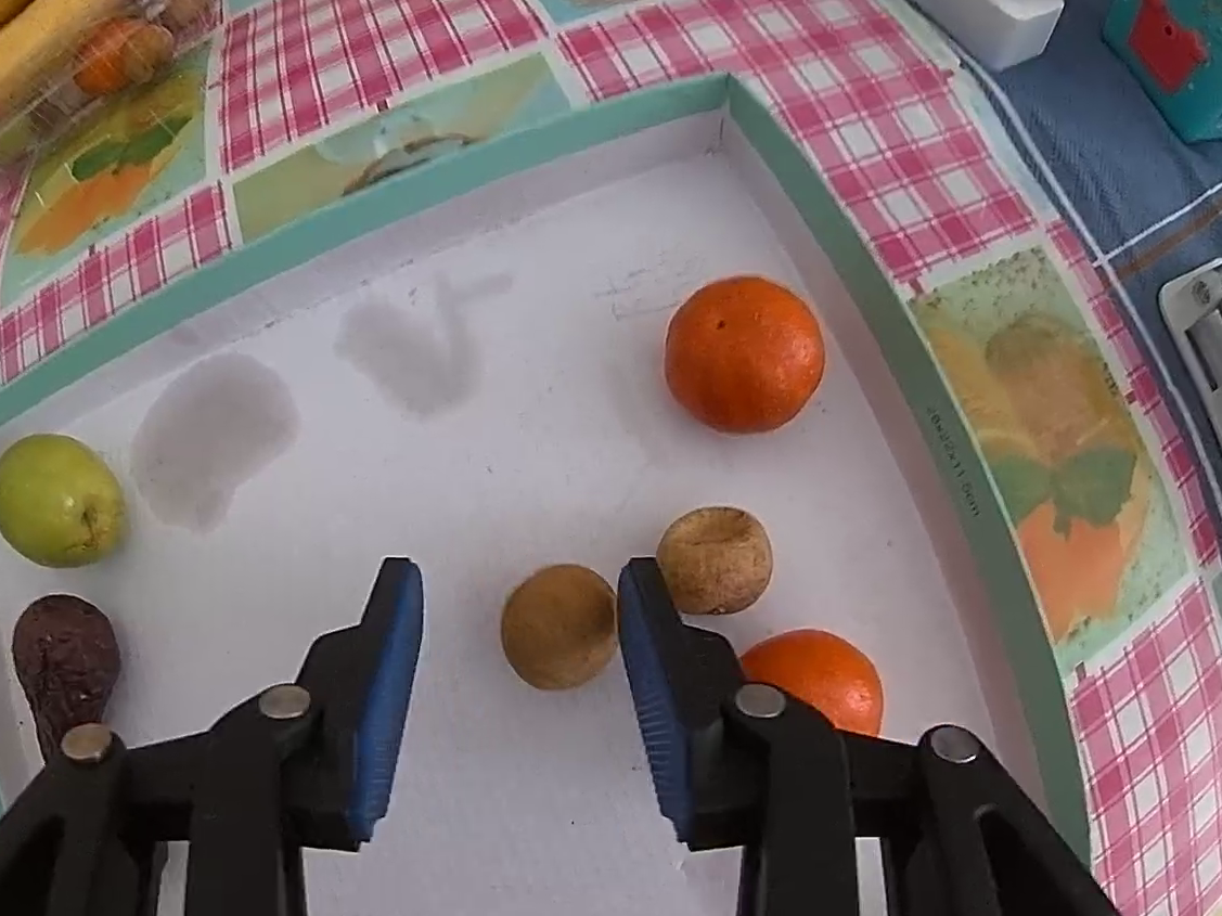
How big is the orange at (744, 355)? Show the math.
Real size ≈ 3.4 cm
Endpoints: (744, 275), (744, 431)
Size in pixels = 431 − 275 = 156 px
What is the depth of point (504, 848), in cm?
13.2
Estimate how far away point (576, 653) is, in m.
0.131
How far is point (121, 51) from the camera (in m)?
0.228
